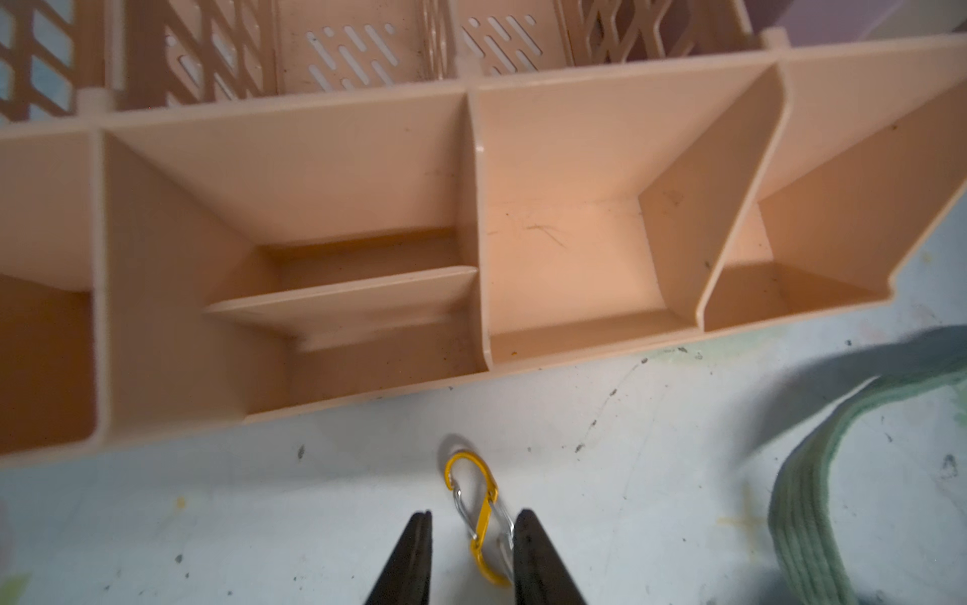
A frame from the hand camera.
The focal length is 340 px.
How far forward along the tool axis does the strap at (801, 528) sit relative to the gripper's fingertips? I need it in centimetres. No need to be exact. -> 3 cm.
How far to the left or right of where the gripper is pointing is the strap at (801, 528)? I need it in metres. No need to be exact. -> Right: 0.14 m.
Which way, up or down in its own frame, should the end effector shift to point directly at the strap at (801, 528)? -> Down.
